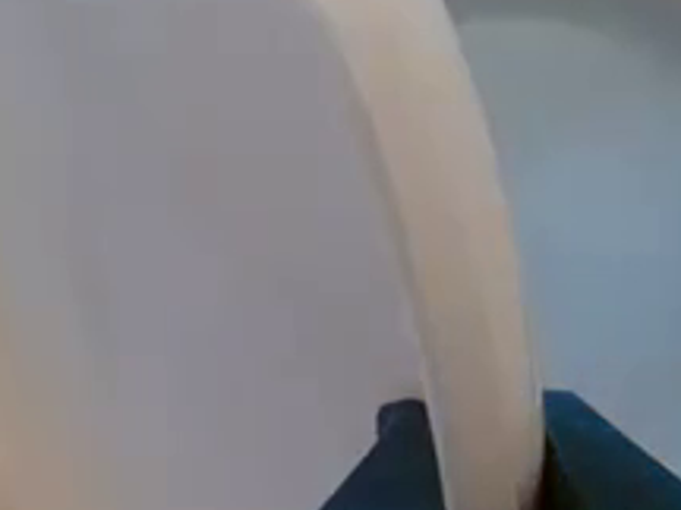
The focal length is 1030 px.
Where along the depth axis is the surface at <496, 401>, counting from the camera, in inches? It's 3 inches away.
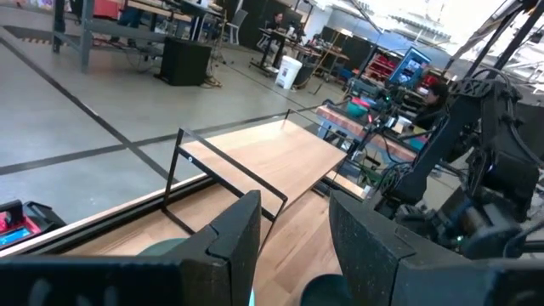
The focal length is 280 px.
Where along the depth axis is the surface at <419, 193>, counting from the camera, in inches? It's 27 inches away.
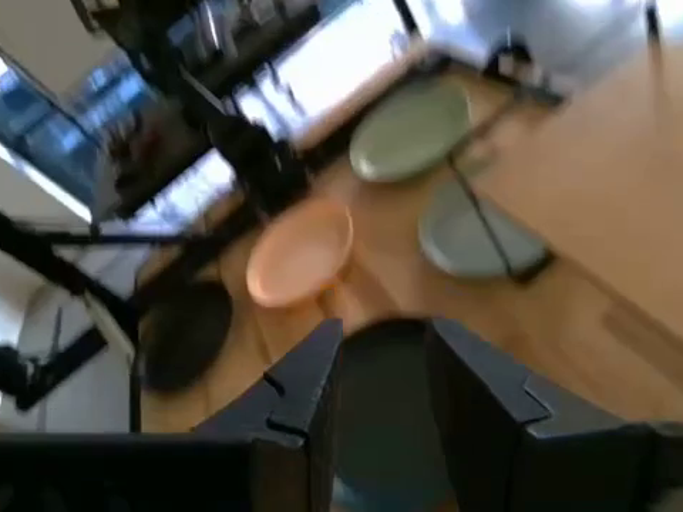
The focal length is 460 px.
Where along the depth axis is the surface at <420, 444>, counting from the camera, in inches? It's 17 inches away.
